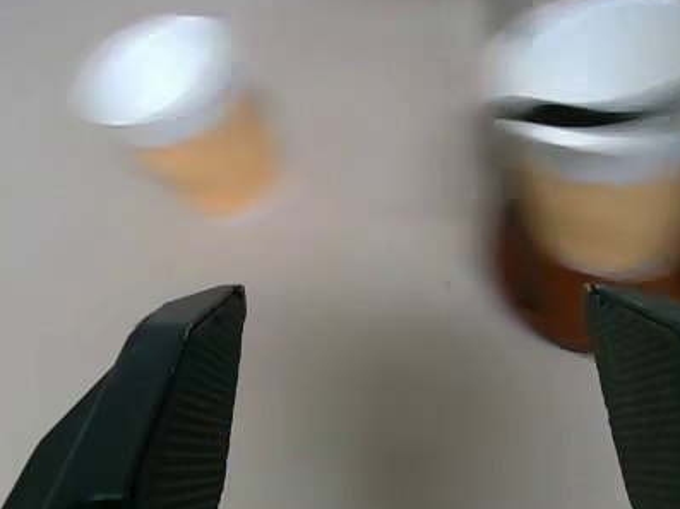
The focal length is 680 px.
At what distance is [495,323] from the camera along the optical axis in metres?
0.260

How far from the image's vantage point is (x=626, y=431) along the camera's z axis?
92 mm

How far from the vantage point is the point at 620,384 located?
0.305 ft

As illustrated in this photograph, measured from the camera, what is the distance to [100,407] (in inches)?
2.64

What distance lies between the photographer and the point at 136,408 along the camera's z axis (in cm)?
6.6

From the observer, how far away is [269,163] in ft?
1.167

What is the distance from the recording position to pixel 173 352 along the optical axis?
74 millimetres

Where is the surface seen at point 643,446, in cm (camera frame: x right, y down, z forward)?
(3.9, 2.5, 8.5)

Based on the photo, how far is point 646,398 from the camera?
0.276 ft

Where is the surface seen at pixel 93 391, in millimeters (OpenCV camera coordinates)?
(-26, 14, 70)

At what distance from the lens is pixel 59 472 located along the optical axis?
0.062 m
